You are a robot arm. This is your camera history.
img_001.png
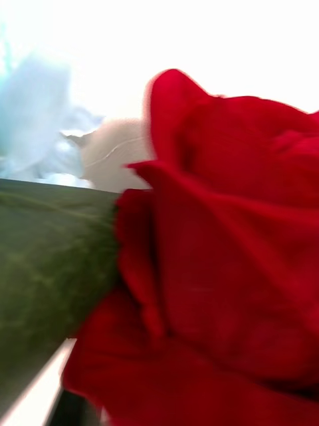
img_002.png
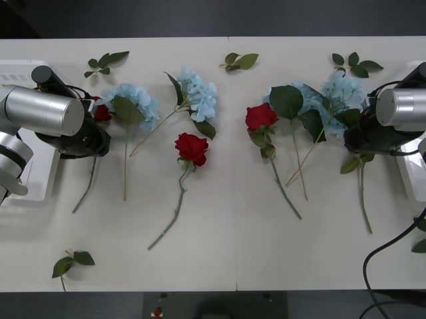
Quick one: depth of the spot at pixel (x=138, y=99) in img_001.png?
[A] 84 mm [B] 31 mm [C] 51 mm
A

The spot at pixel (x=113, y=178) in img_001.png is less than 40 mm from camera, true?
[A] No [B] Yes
A

